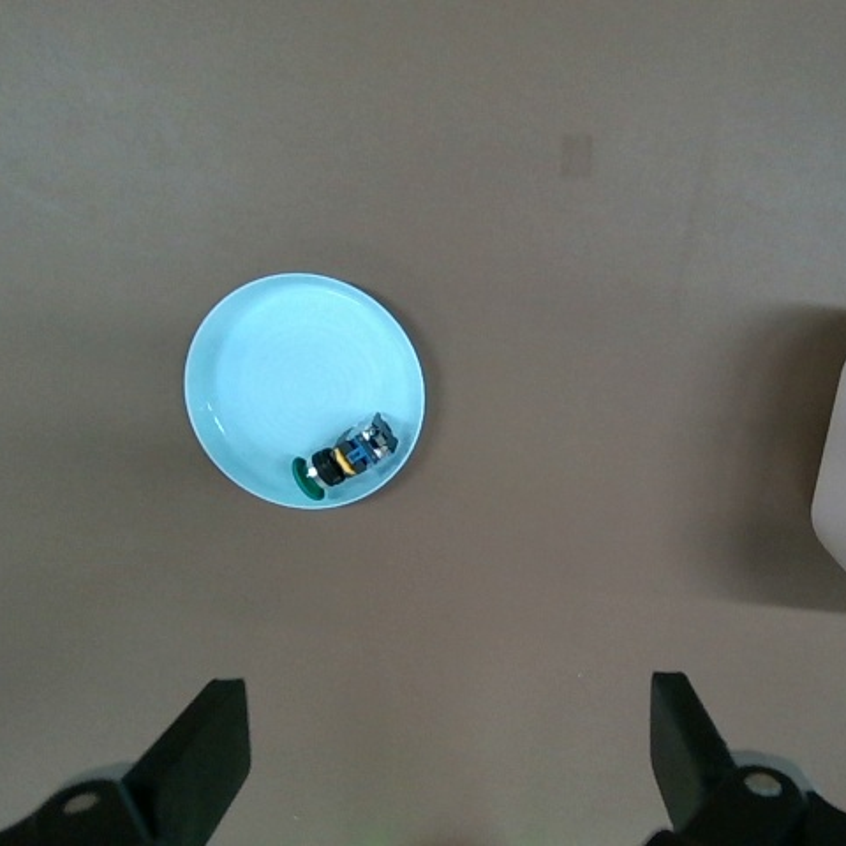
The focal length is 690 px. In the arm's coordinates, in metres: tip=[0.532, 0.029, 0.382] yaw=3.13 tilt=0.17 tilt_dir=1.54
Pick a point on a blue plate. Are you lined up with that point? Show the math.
Blue plate: pixel (298, 356)
Where the gripper would land: (485, 383)
Error right in the picture ≈ -0.146 m
Error up in the picture ≈ 0.024 m
Picture right, in the arm's axes = (cos(yaw), sin(yaw)) = (cos(3.13), sin(3.13)) = (-1.000, 0.012)
Picture up, in the arm's axes = (-sin(yaw), cos(yaw)) = (-0.012, -1.000)
Move = error right × picture right + error up × picture up = -0.146 × (-1.000, 0.012) + 0.024 × (-0.012, -1.000) = (0.146, -0.026) m
New position = tip + move = (0.532, 0.029) + (0.146, -0.026) = (0.678, 0.003) m
Length of the move = √(0.146² + (-0.026)²) = 0.148 m
Lined up (within 0.02 m)? 0.148 ≥ 0.02, so no
